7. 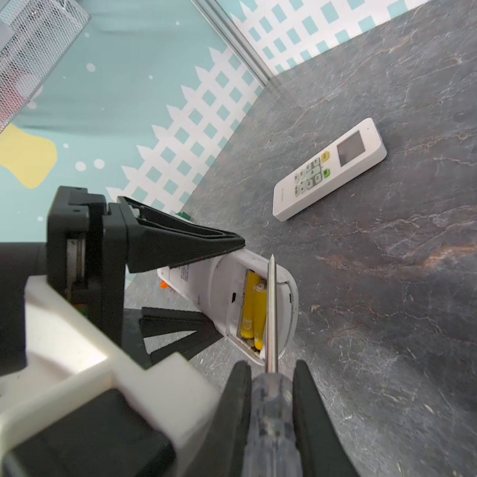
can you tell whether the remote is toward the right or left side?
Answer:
right
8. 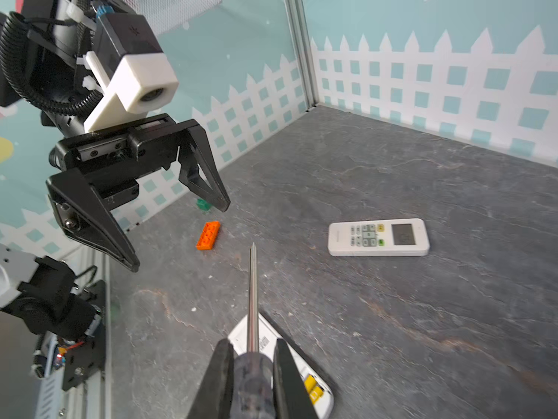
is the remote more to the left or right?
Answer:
right
